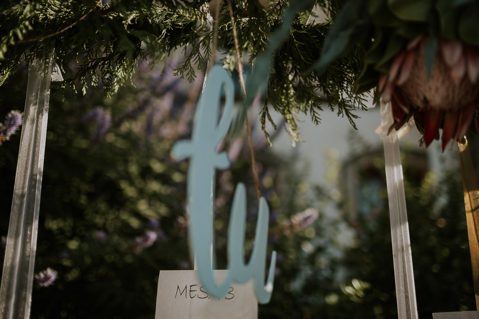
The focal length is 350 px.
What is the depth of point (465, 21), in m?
0.28
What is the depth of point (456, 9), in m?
0.29
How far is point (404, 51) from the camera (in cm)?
31.5
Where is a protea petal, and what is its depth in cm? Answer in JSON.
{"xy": [448, 127], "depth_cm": 34.5}
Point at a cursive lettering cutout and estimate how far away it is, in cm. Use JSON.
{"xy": [206, 197], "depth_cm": 30.9}
